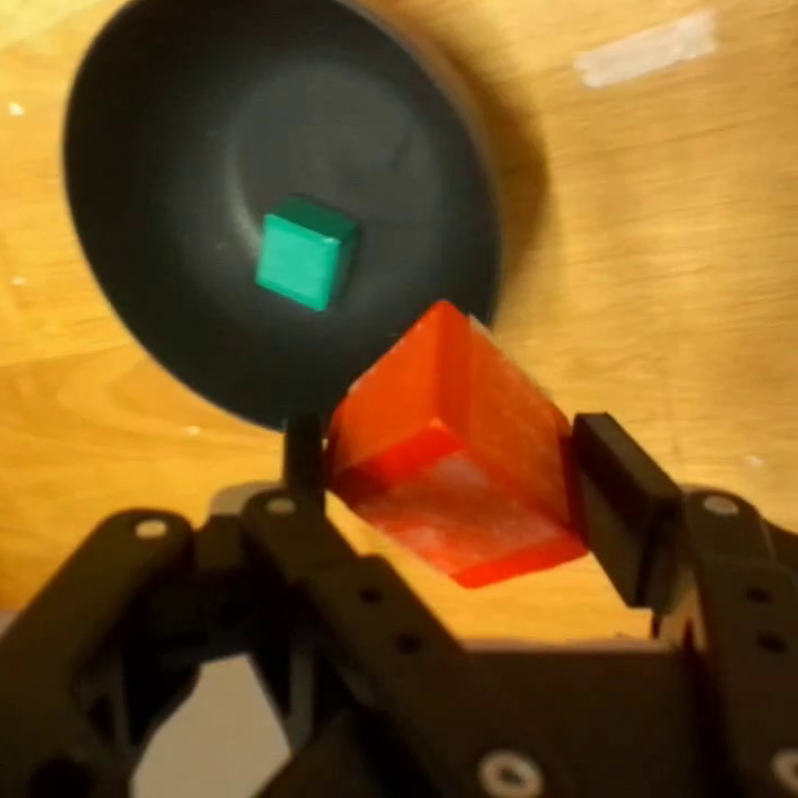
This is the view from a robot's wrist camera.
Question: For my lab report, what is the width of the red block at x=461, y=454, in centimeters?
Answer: 5.1 centimeters.

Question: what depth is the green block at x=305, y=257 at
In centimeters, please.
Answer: 33.5 centimeters.

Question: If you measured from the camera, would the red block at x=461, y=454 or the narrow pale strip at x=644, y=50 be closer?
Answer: The red block.

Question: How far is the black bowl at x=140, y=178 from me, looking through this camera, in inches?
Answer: 13.9 inches.

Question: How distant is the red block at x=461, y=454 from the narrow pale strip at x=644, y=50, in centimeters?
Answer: 20.1 centimeters.

